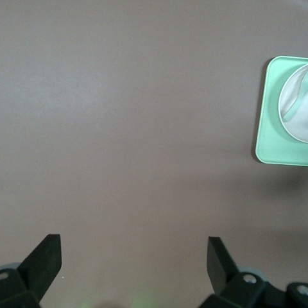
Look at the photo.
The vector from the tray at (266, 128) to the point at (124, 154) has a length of 36.7 centimeters.
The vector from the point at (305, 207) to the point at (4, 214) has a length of 80.8 centimeters.
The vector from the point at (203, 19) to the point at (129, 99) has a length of 26.0 centimeters.
